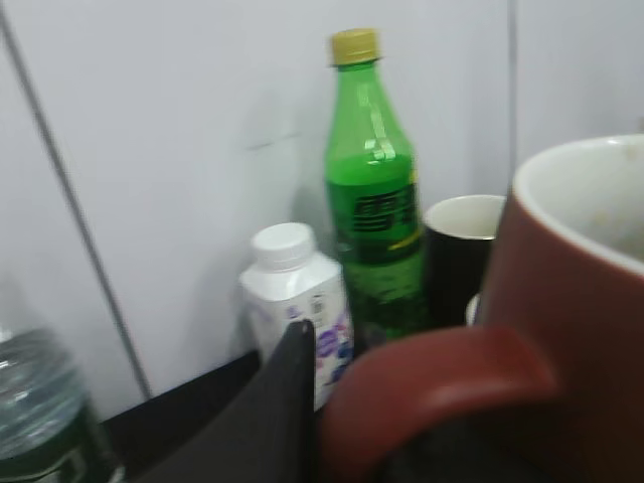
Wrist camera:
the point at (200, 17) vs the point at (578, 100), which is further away The point at (578, 100).
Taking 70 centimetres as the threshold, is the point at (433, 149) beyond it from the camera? No.
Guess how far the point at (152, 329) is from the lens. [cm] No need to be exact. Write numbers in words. Thirty-seven centimetres.
